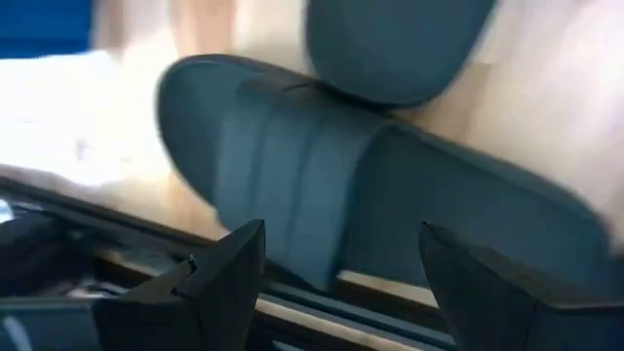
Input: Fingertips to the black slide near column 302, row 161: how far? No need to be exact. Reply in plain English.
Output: Straight-line range from the fingertips to the black slide near column 302, row 161: 2 inches.
